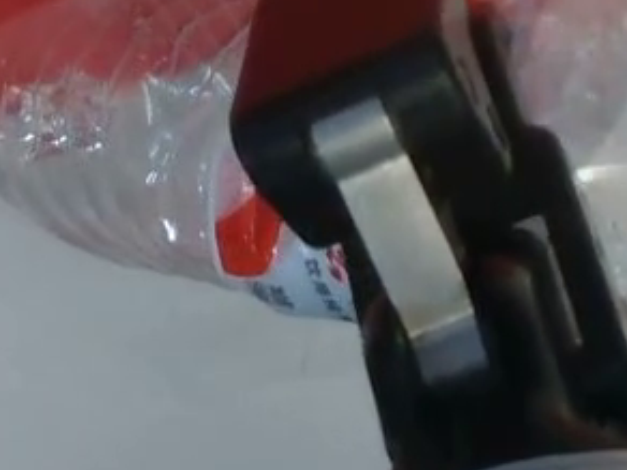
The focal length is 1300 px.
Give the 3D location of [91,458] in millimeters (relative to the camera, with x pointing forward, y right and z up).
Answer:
(632, -108, -108)

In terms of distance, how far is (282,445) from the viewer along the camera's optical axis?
2.028 ft

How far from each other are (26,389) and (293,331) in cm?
13.1

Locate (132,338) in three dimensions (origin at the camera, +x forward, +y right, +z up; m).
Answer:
(0.565, -0.079, -0.045)

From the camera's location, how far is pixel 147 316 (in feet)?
1.819

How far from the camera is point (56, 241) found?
523 millimetres

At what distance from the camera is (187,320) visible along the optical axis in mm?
555

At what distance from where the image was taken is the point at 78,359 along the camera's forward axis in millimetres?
576

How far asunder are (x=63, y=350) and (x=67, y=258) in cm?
6.1

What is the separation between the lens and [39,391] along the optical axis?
594mm

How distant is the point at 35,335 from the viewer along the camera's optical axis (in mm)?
567

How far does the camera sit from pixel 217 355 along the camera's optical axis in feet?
1.874

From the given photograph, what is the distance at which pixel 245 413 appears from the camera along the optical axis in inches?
23.62

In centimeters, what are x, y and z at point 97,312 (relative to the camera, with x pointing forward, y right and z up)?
(55.3, -9.2, -3.3)
